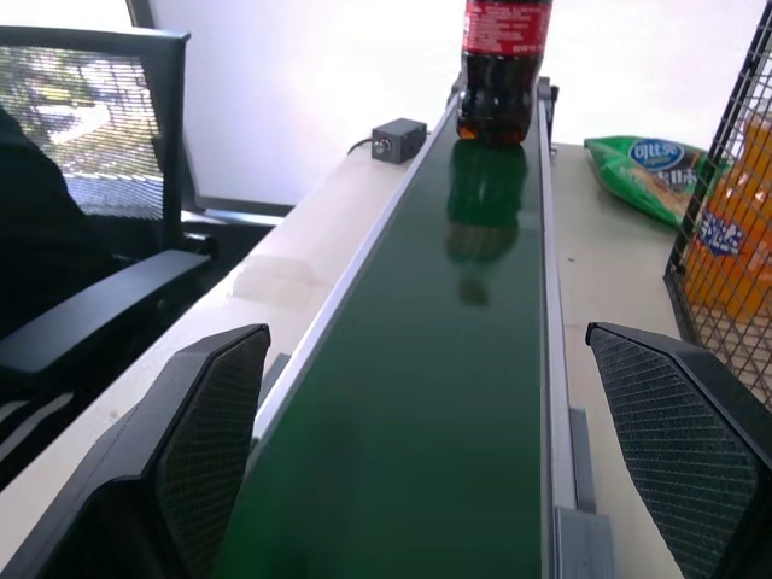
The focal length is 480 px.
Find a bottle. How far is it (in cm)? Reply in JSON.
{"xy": [501, 72], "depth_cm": 33.5}
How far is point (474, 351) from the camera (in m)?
0.169
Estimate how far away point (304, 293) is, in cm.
33.2
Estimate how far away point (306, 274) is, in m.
0.352
